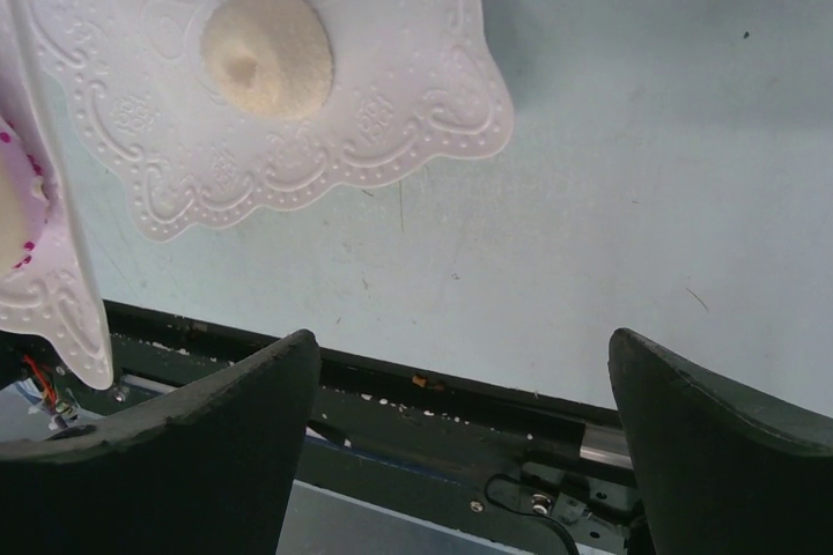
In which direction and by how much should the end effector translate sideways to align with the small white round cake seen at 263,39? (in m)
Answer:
left by 0.082
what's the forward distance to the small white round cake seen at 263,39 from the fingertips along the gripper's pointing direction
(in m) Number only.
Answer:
0.125
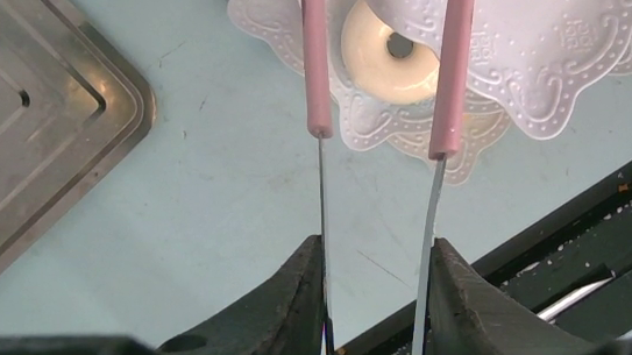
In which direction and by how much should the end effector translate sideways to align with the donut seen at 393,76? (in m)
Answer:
right by 0.006
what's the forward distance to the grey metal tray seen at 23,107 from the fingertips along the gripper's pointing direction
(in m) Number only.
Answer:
0.241
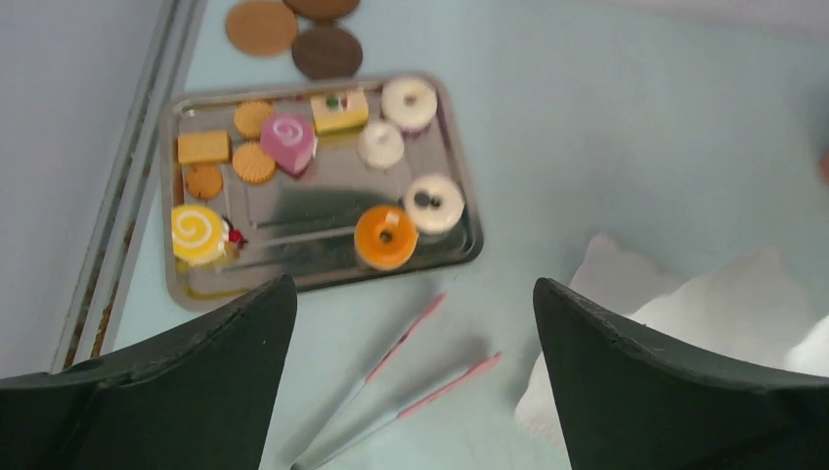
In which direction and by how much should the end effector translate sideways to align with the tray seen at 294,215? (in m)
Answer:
left by 0.138
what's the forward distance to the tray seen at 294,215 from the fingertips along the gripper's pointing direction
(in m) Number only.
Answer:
0.244
